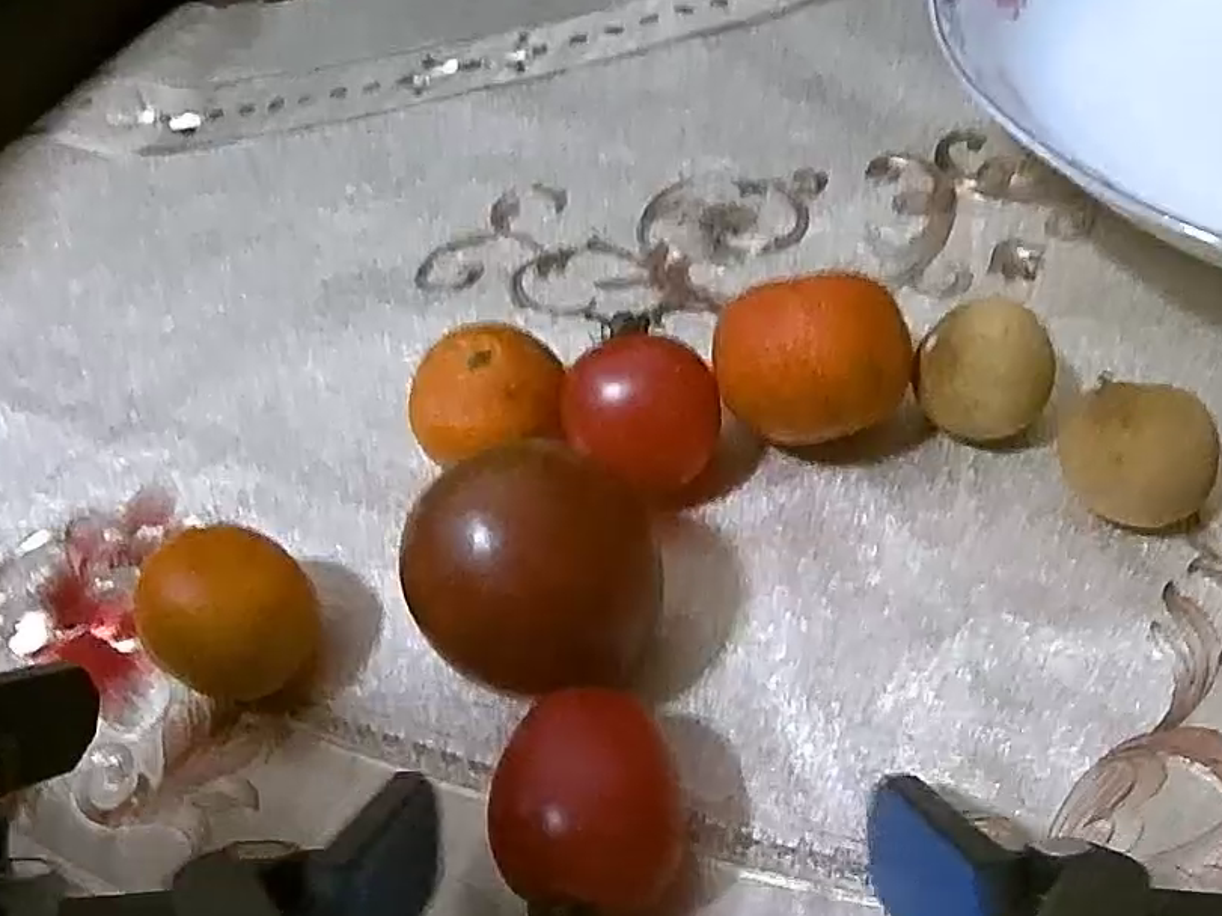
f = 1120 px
Question: The large dark brownish-red tomato at (x=528, y=558) narrower than 0.02 m?
a) Yes
b) No
Answer: b

Question: Relative to the red tomato at (x=645, y=409), how far left/right, up/down and forward/back is the large dark brownish-red tomato at (x=528, y=558), using the camera's directions?
a) 0.016 m to the left, then 0.024 m down, then 0.028 m back
b) 0.016 m to the left, then 0.024 m up, then 0.028 m back
Answer: a

